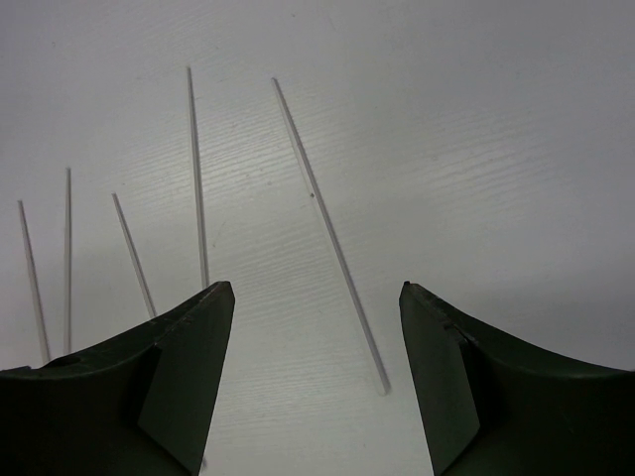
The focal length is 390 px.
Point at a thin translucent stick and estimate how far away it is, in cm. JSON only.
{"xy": [380, 379], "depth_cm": 26.9}
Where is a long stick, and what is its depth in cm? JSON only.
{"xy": [117, 205], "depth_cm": 30.8}
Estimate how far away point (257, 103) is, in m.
0.274
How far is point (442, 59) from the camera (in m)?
0.243
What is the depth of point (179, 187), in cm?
29.4
